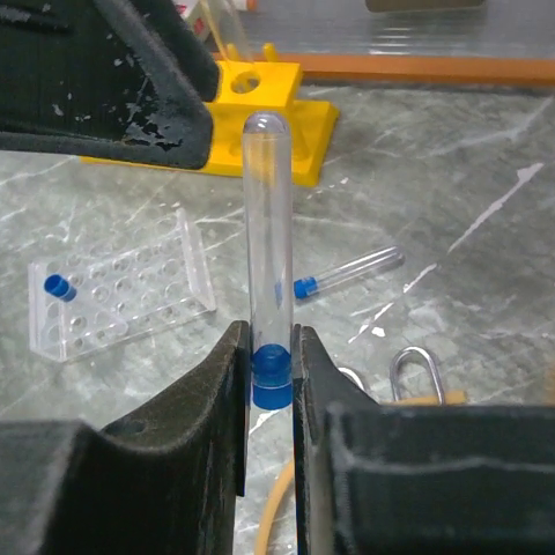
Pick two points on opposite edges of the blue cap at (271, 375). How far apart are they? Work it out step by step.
Real size ≈ 1.9 cm
Edges: (270, 343), (272, 408)
Apparent size = √((272 − 270)² + (408 − 343)²) = 65 px
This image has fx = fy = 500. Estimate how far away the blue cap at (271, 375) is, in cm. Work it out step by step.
Distance from the camera = focal length × real size / apparent size = 500 × 1.9 / 65 = 14.6 cm
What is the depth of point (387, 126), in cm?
41.4
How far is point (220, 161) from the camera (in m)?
0.42
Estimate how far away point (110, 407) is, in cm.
36.6
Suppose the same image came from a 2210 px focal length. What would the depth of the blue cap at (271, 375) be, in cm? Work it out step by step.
Distance from the camera = focal length × real size / apparent size = 2210 × 1.9 / 65 = 64.6 cm
